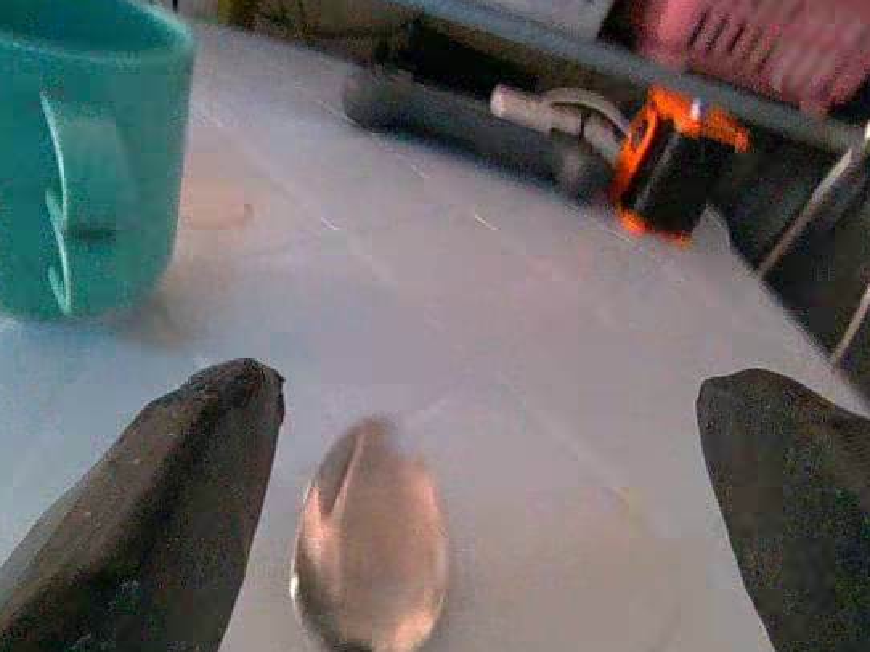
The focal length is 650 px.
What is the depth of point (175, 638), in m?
0.066
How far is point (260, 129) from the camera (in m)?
0.415
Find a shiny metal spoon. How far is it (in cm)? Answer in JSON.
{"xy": [371, 551], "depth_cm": 16.9}
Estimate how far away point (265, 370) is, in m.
0.097
